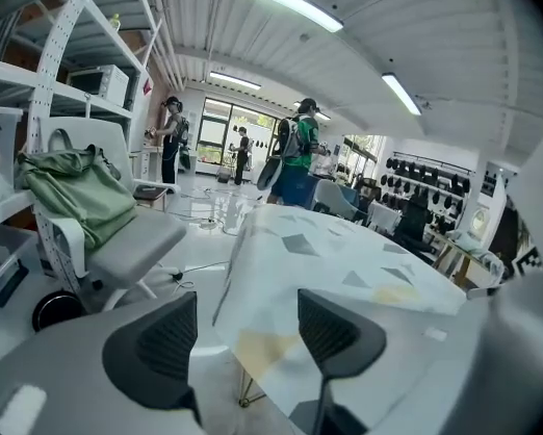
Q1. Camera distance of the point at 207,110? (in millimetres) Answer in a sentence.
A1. The depth is 3859 mm.

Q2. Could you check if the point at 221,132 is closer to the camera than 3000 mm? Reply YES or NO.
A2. NO.

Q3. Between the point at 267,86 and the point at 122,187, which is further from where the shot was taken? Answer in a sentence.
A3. The point at 267,86 is deeper.

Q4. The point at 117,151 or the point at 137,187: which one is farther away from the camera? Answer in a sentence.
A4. The point at 137,187 is deeper.

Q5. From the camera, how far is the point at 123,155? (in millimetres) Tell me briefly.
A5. About 574 mm.

